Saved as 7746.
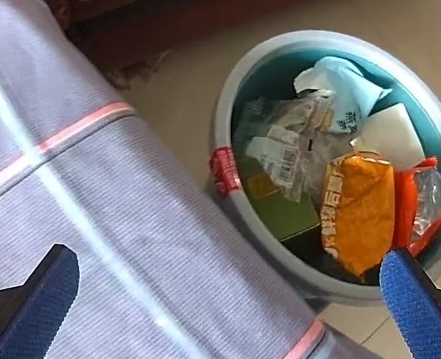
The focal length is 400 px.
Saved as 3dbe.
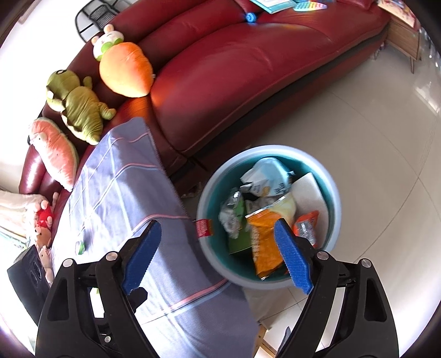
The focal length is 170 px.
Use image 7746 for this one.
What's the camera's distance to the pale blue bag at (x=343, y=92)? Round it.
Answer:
roughly 35 centimetres
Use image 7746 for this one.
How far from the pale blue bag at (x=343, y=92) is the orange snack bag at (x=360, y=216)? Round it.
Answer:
roughly 12 centimetres
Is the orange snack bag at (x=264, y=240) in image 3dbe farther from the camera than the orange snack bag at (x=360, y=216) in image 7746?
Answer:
no
